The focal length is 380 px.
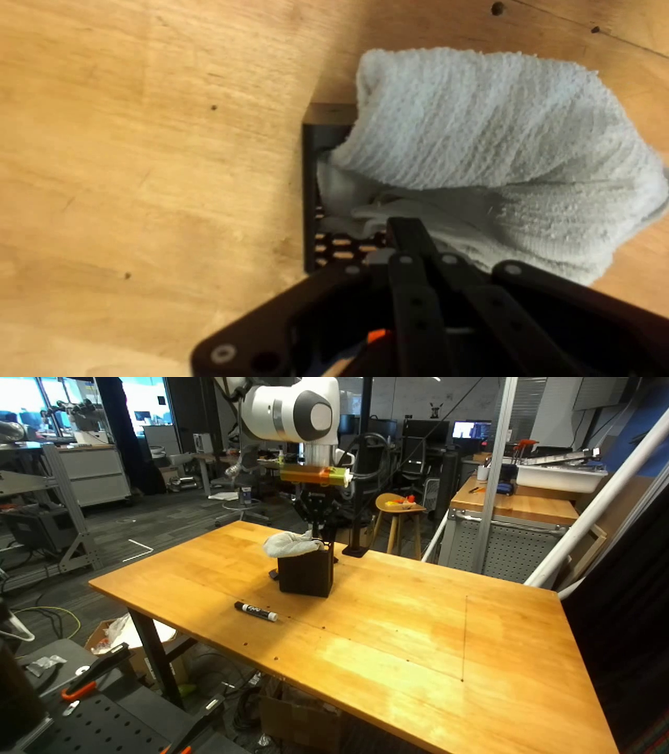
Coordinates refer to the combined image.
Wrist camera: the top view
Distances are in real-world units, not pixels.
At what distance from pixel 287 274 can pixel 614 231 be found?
249 mm

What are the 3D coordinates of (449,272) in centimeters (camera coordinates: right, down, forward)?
(3.6, 2.6, 12.1)

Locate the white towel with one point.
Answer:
(497, 120)

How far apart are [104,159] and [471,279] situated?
30.0cm

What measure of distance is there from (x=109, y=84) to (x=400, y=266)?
27.4 cm

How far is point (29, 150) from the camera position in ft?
0.988

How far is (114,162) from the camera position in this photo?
306 mm

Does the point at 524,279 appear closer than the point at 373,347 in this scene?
No

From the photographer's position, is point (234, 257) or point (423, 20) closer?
point (423, 20)

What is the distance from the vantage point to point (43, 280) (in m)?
0.335

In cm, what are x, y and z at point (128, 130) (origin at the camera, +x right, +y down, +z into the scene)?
(-16.2, -4.7, 29.9)

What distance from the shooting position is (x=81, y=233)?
0.323 m

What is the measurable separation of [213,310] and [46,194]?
0.167m

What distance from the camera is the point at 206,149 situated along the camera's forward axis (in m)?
0.306

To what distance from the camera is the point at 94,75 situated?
0.286m

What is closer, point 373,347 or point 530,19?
point 373,347

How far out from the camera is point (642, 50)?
0.295m

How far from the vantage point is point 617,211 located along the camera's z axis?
15.7cm
